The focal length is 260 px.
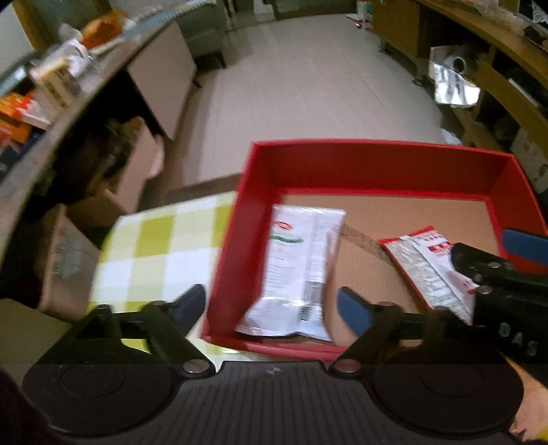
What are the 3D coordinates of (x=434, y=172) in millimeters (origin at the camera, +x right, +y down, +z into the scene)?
(164, -60, 218)

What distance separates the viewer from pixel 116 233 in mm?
310

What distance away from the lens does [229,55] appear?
1.222m

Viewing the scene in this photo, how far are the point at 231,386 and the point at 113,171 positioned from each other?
0.601m

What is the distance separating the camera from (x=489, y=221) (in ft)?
0.679

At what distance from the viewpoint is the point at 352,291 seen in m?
0.132

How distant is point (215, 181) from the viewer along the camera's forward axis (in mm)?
346

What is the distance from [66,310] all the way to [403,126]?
93.1 cm

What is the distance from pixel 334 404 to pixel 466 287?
14.9 centimetres

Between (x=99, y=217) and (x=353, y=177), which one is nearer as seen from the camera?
(x=353, y=177)

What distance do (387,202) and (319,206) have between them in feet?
0.243

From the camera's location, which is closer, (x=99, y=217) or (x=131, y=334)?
(x=131, y=334)

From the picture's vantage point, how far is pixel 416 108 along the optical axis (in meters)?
0.709

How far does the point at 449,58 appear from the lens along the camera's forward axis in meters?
0.509

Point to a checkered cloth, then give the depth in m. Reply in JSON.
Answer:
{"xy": [154, 253], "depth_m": 0.277}

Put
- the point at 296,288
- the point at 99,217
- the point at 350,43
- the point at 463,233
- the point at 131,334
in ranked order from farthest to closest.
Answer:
1. the point at 350,43
2. the point at 99,217
3. the point at 463,233
4. the point at 296,288
5. the point at 131,334

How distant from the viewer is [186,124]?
2.891 ft

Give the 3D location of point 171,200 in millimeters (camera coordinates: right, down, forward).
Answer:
(-145, -45, 344)
